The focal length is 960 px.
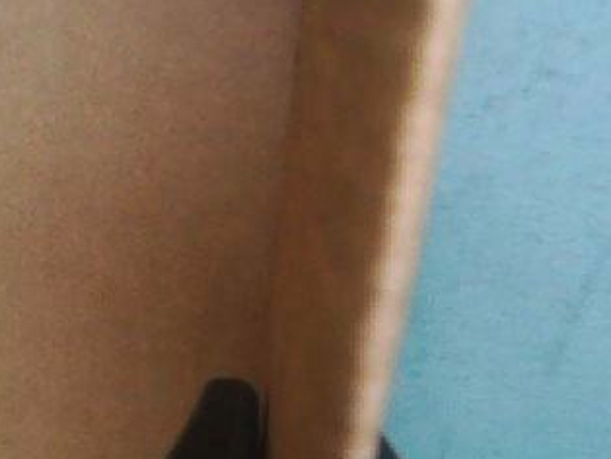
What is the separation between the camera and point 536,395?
0.236 m

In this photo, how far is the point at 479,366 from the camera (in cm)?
23.5

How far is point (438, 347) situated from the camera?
0.234 metres

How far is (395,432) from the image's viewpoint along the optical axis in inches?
9.26

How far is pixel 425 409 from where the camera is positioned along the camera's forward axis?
0.771ft

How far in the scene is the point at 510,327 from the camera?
0.235 meters

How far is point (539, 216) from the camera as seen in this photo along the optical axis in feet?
0.765
